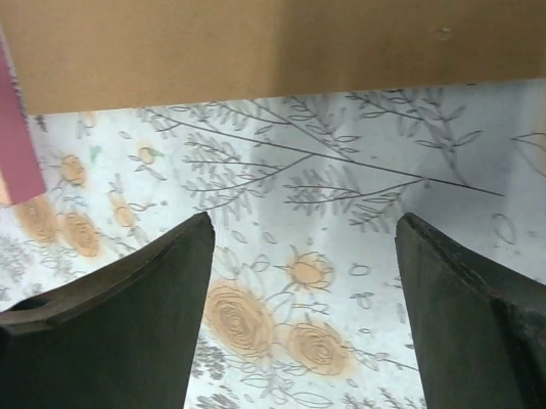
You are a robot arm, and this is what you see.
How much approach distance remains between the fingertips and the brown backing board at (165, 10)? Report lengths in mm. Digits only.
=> 73
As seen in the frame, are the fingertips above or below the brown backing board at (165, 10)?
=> below
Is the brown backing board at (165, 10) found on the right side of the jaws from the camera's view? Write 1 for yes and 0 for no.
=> 0
